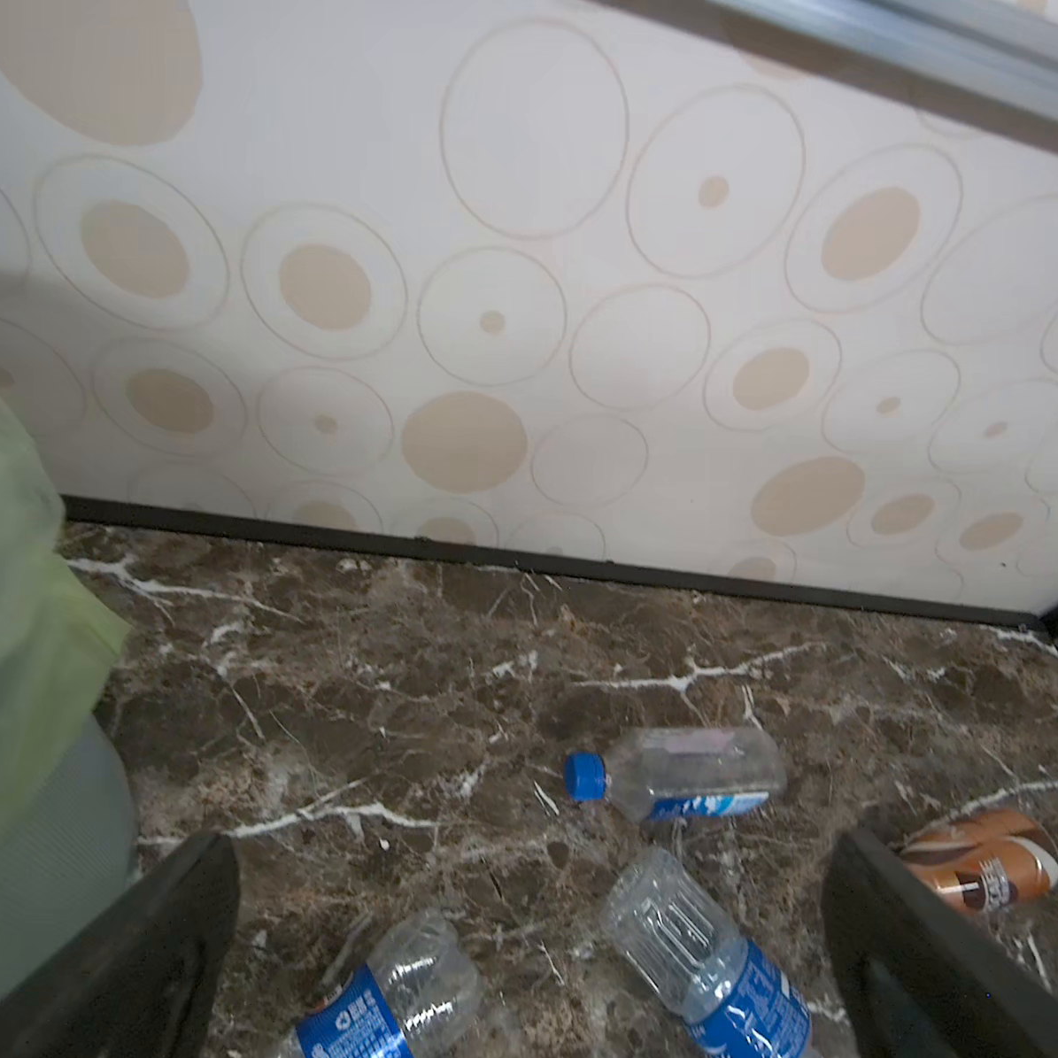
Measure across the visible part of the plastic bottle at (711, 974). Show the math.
Actual span ≈ 6.1 cm
Opposite edges: (671, 1010), (750, 941)
Apparent span = √((750 − 671)² + (1010 − 941)²) = 105 px
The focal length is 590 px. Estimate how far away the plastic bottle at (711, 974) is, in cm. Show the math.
Depth = focal length × actual span / apparent span = 590 × 6.1 / 105 = 34.3 cm
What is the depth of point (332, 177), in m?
0.340
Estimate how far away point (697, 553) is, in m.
0.630
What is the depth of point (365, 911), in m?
0.373
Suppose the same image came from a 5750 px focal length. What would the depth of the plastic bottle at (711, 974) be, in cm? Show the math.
Depth = focal length × actual span / apparent span = 5750 × 6.1 / 105 = 334.0 cm
